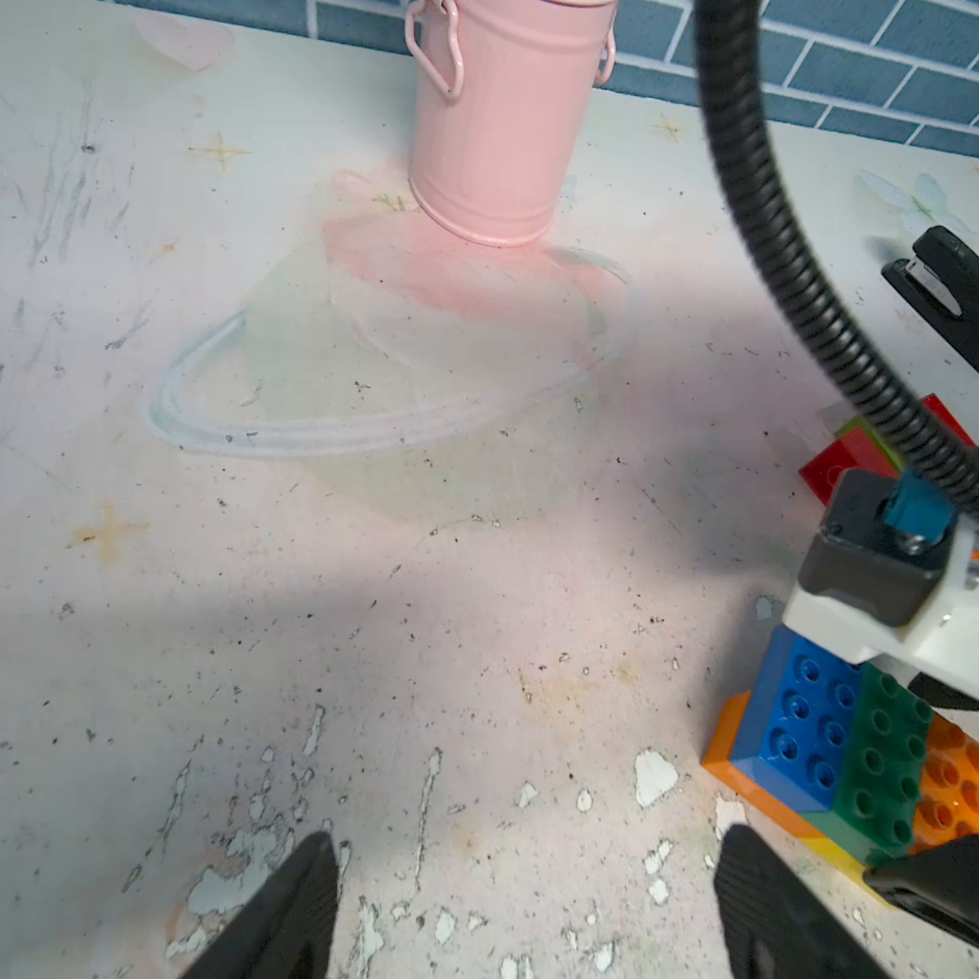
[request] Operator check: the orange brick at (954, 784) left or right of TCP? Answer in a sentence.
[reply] To reach the orange brick at (954, 784), the hand has to go right.
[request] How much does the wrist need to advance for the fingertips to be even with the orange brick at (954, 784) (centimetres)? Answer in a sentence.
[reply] In the pointing direction, the distance still to close between the jaws and the orange brick at (954, 784) is 8.0 centimetres.
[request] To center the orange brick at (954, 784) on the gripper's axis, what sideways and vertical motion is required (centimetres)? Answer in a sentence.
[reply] In the end effector's frame, pointing the fingers straight at the orange brick at (954, 784) calls for a shift of 16.0 centimetres to the right and 8.7 centimetres down.
